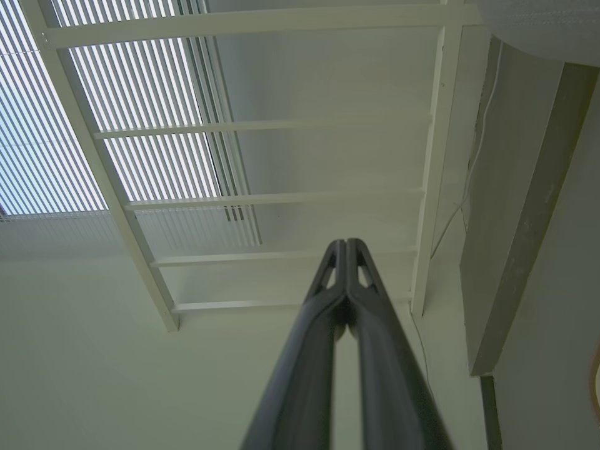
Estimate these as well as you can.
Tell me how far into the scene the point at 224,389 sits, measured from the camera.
102.5 centimeters
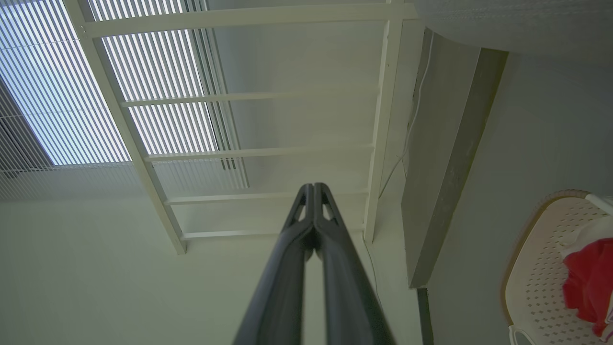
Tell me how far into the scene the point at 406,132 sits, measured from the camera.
98.5 centimeters
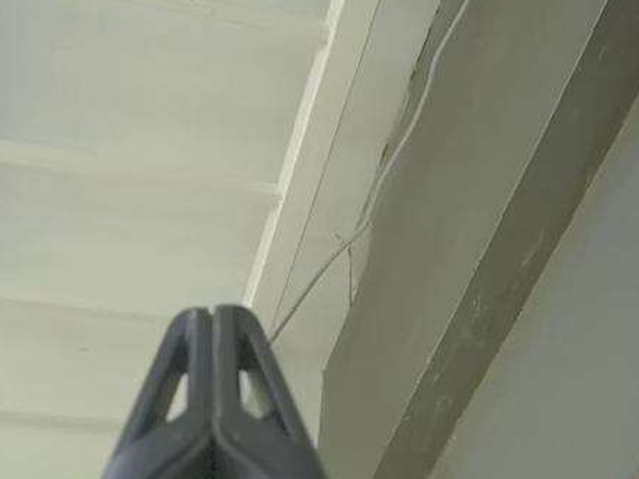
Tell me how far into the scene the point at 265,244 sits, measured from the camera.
88.2 centimeters
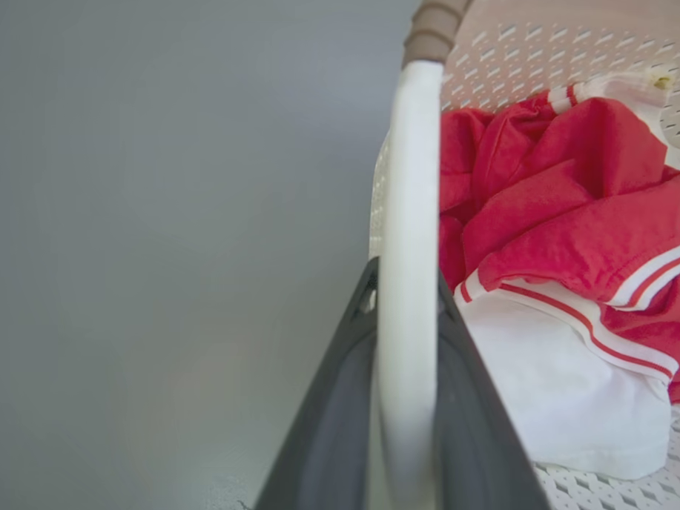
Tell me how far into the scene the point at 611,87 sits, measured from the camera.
16.8 centimeters
